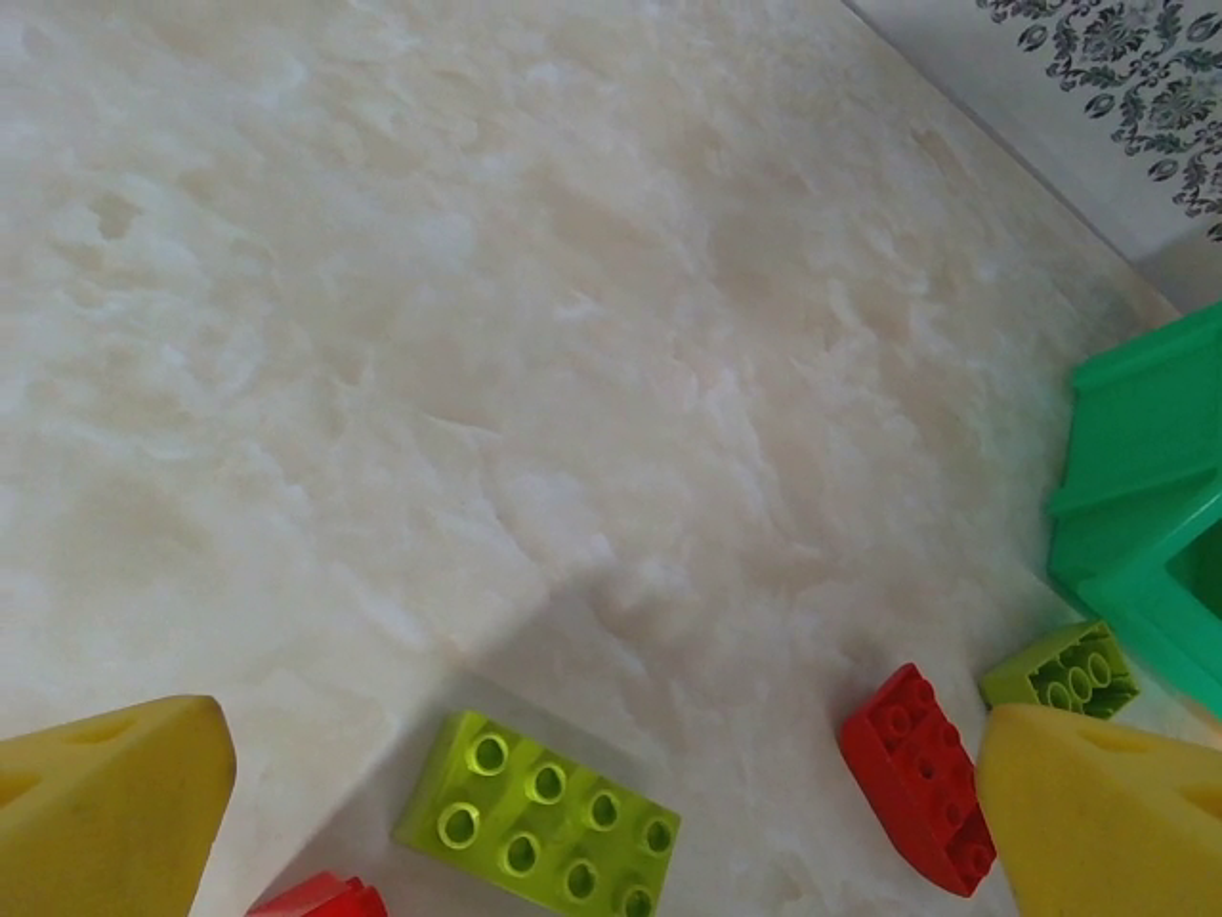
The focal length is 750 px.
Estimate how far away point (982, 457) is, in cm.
34.0
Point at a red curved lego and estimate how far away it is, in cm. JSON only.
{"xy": [927, 774], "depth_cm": 23.5}
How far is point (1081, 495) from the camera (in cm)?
33.1
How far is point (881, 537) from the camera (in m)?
0.290
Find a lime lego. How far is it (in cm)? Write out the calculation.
Location: (539, 812)
Endpoints: (424, 770), (661, 885)
Size in the image = √((661 − 424)² + (885 − 770)²) = 263 px
Physical size ≈ 6.5 cm
Distance = focal length × physical size ÷ size in the image = 750 × 6.5 ÷ 263 = 18.5 cm
